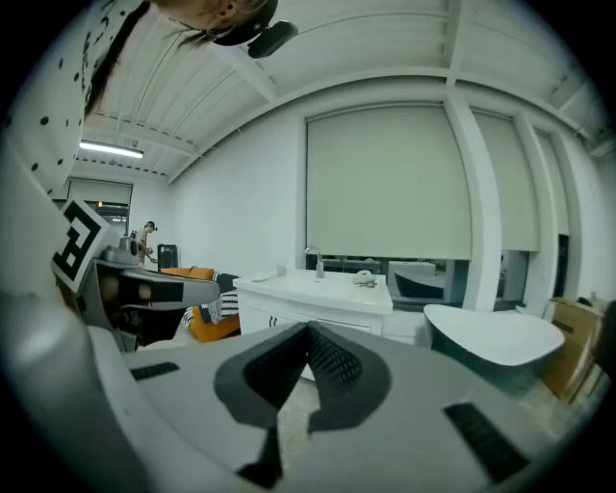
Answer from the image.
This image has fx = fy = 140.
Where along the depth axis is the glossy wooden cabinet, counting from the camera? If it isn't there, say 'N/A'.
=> N/A
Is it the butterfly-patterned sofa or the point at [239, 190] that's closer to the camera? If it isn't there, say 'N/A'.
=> N/A
Depth comparison between the point at [226, 203] and the cabinet: which is farther? If it isn't there, say 'N/A'.
=> The point at [226, 203]
In this picture, how far from the camera is the point at [305, 233]?
=> 147.9 centimeters
Give a pixel on the orange sofa, and its distance along the optical axis in centimetres. If it isn't there, say 'N/A'.
=> [207, 323], 100.8 centimeters
